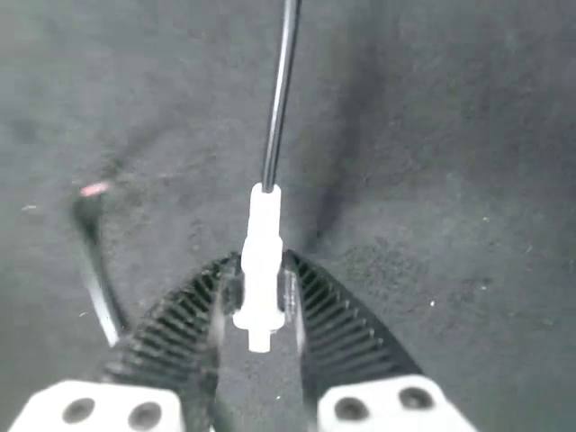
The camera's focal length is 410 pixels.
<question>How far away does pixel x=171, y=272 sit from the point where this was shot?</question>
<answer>~157 millimetres.</answer>
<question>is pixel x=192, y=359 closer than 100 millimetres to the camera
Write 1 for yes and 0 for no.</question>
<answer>1</answer>
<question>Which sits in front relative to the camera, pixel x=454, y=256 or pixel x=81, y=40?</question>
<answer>Pixel x=81, y=40.</answer>
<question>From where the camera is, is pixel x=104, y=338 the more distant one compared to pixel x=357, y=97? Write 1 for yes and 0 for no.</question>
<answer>1</answer>
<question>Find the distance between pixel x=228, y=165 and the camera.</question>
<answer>~136 millimetres.</answer>
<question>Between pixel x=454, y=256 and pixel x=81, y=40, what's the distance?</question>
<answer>~141 millimetres.</answer>
